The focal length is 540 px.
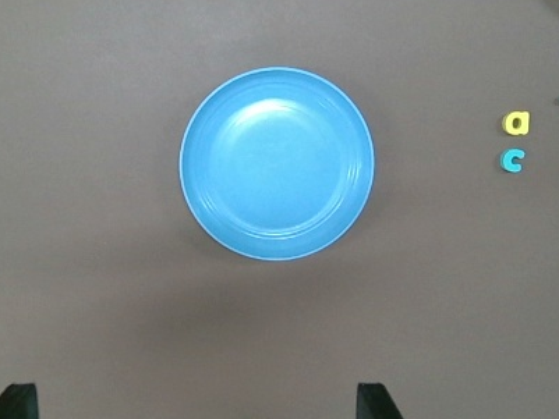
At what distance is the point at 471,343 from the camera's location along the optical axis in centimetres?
63.2

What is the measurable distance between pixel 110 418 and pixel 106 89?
36.6 centimetres

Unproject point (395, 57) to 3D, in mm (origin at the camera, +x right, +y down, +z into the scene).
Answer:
(119, -158, 567)

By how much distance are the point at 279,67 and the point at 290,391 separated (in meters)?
0.357

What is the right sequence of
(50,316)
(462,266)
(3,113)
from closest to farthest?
(3,113), (50,316), (462,266)

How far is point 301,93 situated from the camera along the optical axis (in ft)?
1.810

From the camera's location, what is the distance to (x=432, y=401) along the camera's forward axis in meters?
0.639

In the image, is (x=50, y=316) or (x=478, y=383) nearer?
(x=50, y=316)

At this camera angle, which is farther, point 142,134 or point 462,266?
point 462,266

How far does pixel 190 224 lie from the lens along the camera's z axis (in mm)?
574

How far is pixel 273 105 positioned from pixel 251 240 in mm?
143

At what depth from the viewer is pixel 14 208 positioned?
0.551 m

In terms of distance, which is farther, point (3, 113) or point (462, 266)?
point (462, 266)

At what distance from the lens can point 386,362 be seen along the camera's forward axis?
24.60 inches

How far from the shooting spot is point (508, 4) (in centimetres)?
57.0

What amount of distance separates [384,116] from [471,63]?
106 mm

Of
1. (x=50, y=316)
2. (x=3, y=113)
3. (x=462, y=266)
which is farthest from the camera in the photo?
(x=462, y=266)

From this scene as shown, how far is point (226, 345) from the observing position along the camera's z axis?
0.602 metres

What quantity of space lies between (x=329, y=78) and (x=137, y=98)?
200 millimetres

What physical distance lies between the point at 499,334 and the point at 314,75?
0.360m

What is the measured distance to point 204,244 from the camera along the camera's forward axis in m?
0.580

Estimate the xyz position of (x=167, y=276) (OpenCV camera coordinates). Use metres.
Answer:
(-0.122, 0.072, 0.582)

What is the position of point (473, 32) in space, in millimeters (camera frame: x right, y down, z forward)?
(200, -184, 571)
